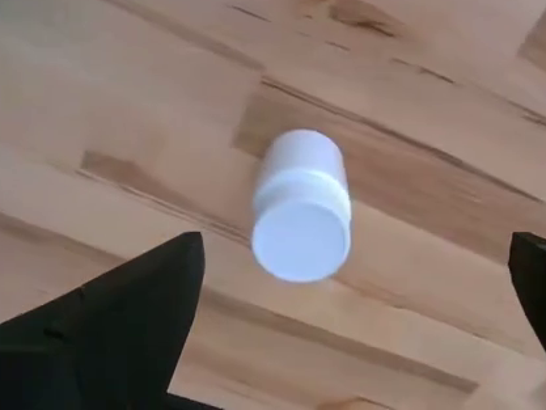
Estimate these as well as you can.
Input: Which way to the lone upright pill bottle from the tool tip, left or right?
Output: The lone upright pill bottle? left.
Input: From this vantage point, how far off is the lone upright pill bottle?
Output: Roughly 0.148 m from the viewpoint.
